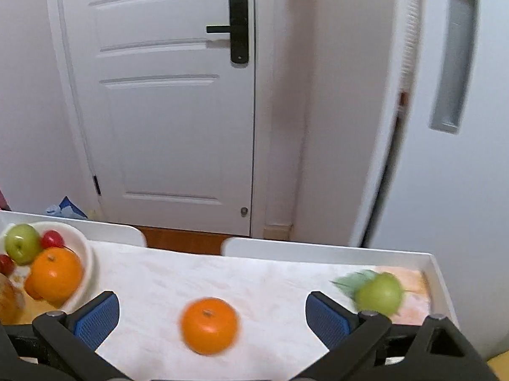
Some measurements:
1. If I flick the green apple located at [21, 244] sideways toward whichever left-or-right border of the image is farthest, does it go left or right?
right
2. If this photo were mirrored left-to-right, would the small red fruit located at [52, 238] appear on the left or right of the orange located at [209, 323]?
right
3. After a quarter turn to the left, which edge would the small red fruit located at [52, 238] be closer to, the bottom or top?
bottom
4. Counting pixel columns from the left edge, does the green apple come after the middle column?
no
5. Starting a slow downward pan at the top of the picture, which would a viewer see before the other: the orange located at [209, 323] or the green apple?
the green apple
